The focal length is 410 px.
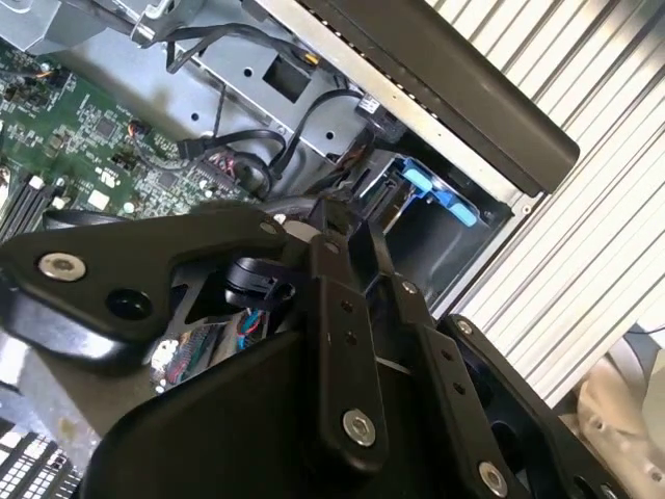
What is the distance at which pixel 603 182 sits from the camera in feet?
1.27

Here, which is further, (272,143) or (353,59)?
(272,143)

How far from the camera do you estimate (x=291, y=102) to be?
0.821 feet

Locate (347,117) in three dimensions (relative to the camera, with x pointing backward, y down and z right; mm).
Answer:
(-255, -81, 10)

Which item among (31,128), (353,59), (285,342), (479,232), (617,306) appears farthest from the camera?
(617,306)

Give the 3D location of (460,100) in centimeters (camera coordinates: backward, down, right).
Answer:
(-19.1, -6.9, 6.0)

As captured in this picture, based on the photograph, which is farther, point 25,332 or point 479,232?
point 479,232

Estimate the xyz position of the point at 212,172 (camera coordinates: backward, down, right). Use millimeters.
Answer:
(-329, -61, -95)

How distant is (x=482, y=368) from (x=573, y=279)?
374 mm

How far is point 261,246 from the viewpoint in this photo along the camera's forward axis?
0.336 feet

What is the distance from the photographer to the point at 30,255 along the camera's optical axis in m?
0.07

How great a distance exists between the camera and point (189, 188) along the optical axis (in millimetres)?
335

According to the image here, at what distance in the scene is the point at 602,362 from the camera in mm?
754

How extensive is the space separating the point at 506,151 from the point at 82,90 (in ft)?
0.99

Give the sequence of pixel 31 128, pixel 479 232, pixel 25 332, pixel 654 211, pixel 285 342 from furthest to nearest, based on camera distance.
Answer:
pixel 654 211
pixel 31 128
pixel 479 232
pixel 285 342
pixel 25 332

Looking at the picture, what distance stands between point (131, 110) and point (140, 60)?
0.04 meters

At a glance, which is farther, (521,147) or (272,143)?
(272,143)

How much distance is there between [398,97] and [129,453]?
0.18 m

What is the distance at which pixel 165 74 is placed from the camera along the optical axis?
32.0 centimetres

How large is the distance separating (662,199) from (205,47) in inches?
16.99

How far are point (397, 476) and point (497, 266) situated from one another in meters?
0.37

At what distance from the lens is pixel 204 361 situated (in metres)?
0.33

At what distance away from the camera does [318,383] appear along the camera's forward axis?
6.9 cm
